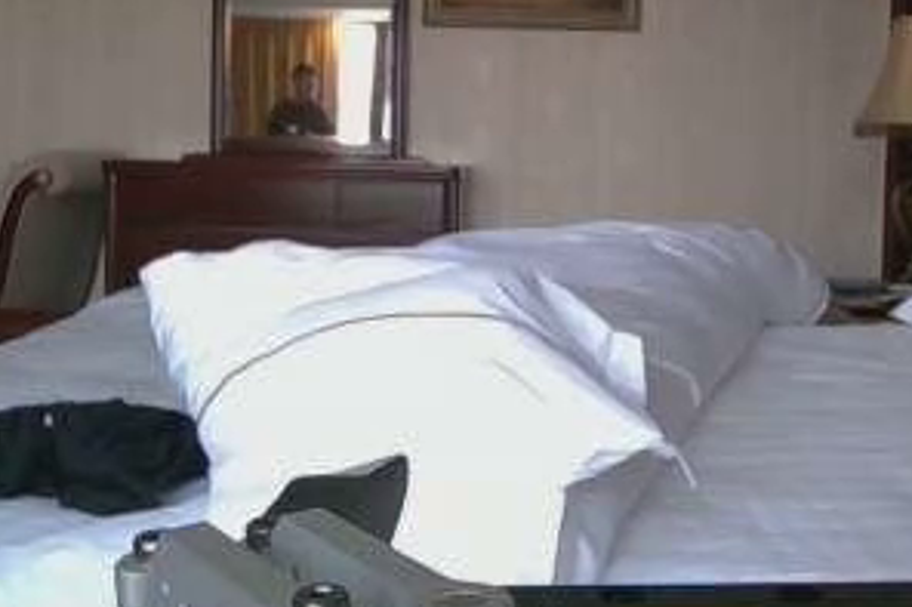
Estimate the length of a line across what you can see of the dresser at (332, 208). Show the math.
Physical size ~ 111.3 cm
Edges: (110, 226), (457, 198)
Size in pixels = sqrt((457 - 110)**2 + (226 - 198)**2) = 348 px
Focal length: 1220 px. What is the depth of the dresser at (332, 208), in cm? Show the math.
Depth = focal length * physical size / size in pixels = 1220 * 111.3 / 348 = 390.2 cm
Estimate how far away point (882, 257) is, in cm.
447.2
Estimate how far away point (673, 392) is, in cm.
143.0
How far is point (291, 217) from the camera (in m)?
3.924
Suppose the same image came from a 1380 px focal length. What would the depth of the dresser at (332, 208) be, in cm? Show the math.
Depth = focal length * physical size / size in pixels = 1380 * 111.3 / 348 = 441.4 cm
